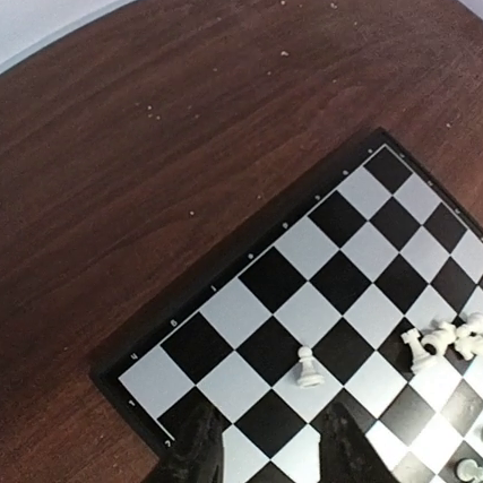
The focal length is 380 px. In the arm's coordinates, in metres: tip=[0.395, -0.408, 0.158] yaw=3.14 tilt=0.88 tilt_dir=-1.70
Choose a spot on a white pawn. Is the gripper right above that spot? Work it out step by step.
White pawn: pixel (309, 378)
Where the gripper would land: (240, 404)
Offset right in the picture ≈ 0.040 m
Offset up in the picture ≈ 0.015 m
Picture right, in the arm's axes = (cos(yaw), sin(yaw)) = (cos(3.14), sin(3.14)) = (-1.000, 0.002)
Picture up, in the arm's axes = (-sin(yaw), cos(yaw)) = (-0.002, -1.000)
Move = offset right · picture right + offset up · picture up = 0.040 · (-1.000, 0.002) + 0.015 · (-0.002, -1.000) = (-0.040, -0.015) m
Target = tip + move = (0.395, -0.408) + (-0.040, -0.015) = (0.355, -0.423) m
Distance to move = √((-0.040)² + (-0.015)²) = 0.043 m
Lined up (within 0.02 m)? 0.043 ≥ 0.02, so no
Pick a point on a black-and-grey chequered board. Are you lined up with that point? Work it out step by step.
Black-and-grey chequered board: pixel (382, 259)
Where the gripper would land: (240, 404)
Offset right in the picture ≈ 0.094 m
Offset up in the picture ≈ 0.093 m
Picture right, in the arm's axes = (cos(yaw), sin(yaw)) = (cos(3.14), sin(3.14)) = (-1.000, 0.002)
Picture up, in the arm's axes = (-sin(yaw), cos(yaw)) = (-0.002, -1.000)
Move = offset right · picture right + offset up · picture up = 0.094 · (-1.000, 0.002) + 0.093 · (-0.002, -1.000) = (-0.094, -0.093) m
Target = tip + move = (0.395, -0.408) + (-0.094, -0.093) = (0.301, -0.501) m
Distance to move = √((-0.094)² + (-0.093)²) = 0.132 m
Lined up (within 0.02 m)? 0.132 ≥ 0.02, so no
